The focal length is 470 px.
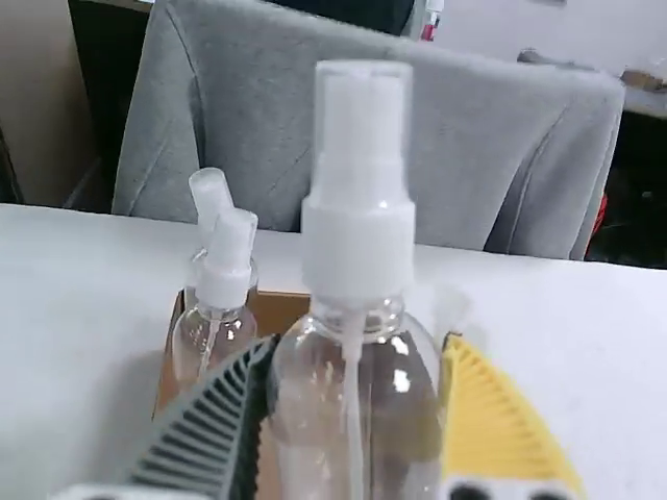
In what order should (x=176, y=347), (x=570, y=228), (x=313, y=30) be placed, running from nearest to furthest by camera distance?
(x=176, y=347), (x=313, y=30), (x=570, y=228)

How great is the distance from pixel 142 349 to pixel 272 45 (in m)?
0.247

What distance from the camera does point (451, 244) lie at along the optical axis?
0.516 m

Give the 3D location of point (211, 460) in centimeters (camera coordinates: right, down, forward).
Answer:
(-2.2, 3.6, 8.2)

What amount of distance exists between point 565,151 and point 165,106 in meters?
0.383

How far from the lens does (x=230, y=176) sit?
17.31 inches

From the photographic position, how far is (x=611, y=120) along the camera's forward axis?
0.461 m

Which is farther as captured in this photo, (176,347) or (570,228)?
(570,228)

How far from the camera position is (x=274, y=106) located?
1.314ft

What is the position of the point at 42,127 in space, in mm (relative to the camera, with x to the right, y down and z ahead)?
(-643, -271, 1035)

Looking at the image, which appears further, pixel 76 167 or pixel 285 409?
pixel 76 167

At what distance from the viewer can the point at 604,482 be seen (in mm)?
308

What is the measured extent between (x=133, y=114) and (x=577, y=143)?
0.418 meters

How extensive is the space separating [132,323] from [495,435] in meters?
0.298

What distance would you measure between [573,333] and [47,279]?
1.436 feet

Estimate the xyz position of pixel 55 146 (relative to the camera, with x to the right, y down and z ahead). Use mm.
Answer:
(-653, -244, 1103)

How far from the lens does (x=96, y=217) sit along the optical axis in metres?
0.419

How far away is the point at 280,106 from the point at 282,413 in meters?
0.339

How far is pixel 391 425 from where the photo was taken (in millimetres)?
95

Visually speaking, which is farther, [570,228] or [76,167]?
[76,167]

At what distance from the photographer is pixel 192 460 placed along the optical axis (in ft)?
0.267

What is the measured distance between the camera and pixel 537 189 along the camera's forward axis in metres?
0.502

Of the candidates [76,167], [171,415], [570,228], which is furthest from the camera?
[76,167]
